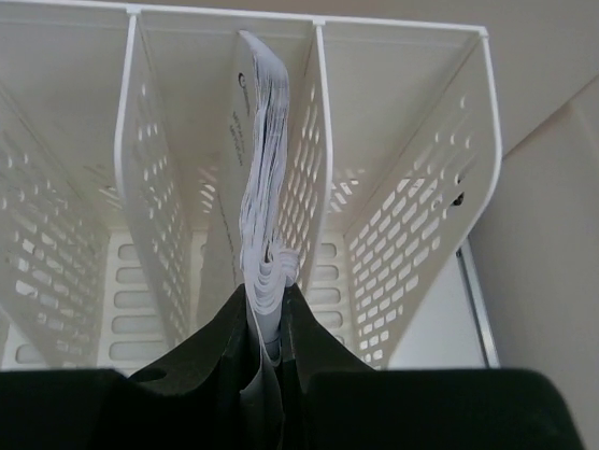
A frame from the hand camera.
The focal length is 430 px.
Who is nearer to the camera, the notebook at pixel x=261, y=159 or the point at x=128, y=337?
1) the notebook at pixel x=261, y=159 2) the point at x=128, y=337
1) the notebook at pixel x=261, y=159

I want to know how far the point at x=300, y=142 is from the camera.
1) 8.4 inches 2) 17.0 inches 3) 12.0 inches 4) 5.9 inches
1) 8.4 inches

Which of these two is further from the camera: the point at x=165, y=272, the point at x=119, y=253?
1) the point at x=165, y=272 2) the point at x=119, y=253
2) the point at x=119, y=253

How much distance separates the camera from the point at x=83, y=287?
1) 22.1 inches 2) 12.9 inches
2) 12.9 inches

